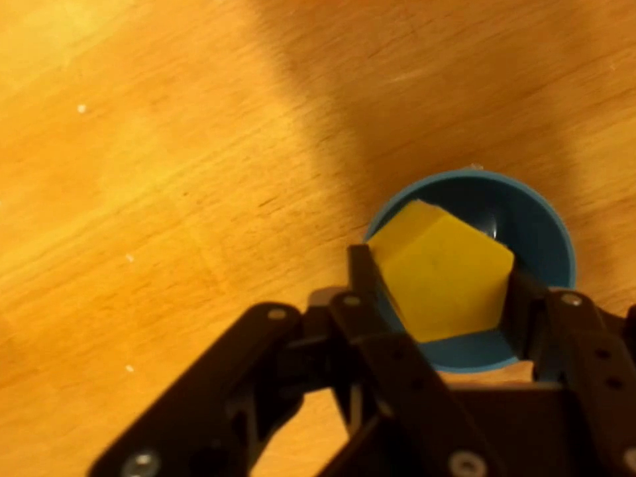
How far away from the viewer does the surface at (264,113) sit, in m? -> Roughly 0.272 m
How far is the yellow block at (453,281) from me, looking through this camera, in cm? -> Roughly 14.7 cm
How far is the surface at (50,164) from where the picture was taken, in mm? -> Roughly 306 mm
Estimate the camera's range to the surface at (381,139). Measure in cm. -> Roughly 26.1 cm
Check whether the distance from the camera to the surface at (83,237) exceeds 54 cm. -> No
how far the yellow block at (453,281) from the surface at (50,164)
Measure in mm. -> Roughly 264 mm
